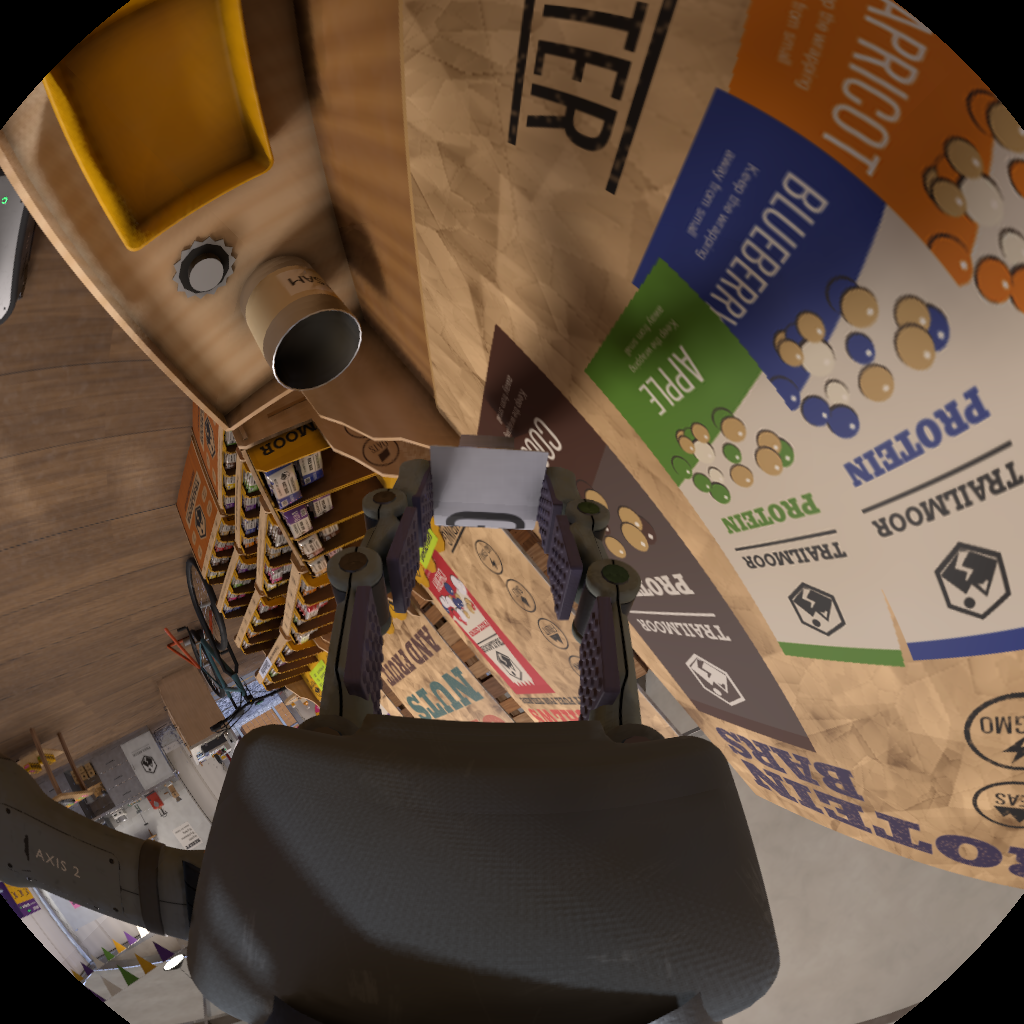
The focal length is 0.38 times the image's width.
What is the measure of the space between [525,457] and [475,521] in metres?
0.038

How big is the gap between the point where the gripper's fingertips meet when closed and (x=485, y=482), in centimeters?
1.2

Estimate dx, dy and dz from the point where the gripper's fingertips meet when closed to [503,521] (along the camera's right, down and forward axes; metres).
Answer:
(0.006, 0.004, 0.019)

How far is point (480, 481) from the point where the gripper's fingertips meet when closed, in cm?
1.2

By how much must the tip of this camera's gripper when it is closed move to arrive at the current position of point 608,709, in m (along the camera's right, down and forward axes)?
(0.030, 0.041, -0.068)

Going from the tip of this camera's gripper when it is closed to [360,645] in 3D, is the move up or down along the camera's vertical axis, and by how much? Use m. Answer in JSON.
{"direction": "down", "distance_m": 0.028}

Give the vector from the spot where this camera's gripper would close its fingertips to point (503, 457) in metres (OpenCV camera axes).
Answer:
(0.006, -0.019, -0.004)

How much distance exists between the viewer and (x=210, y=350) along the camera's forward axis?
319mm

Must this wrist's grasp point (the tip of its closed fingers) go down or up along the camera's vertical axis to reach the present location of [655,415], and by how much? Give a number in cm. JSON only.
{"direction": "up", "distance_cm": 4.2}

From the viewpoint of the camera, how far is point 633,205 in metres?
0.092

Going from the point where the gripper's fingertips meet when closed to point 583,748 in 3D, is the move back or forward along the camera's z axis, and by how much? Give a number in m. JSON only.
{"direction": "back", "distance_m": 0.092}

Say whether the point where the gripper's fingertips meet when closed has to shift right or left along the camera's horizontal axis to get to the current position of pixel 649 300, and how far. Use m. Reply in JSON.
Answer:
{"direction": "right", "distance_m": 0.059}

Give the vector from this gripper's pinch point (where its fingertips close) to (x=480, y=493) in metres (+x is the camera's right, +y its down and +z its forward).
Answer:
(-0.003, -0.007, 0.008)

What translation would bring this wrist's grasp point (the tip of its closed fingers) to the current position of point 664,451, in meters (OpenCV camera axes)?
(0.080, -0.028, 0.027)

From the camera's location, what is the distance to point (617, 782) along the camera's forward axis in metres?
0.041

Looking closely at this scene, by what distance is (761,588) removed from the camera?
160mm

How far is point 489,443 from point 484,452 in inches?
6.28

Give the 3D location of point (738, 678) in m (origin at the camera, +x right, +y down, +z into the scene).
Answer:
(0.167, 0.122, 0.231)

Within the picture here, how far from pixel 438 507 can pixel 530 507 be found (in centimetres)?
3.7

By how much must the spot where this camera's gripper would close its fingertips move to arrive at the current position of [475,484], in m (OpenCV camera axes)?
(-0.004, -0.010, 0.005)
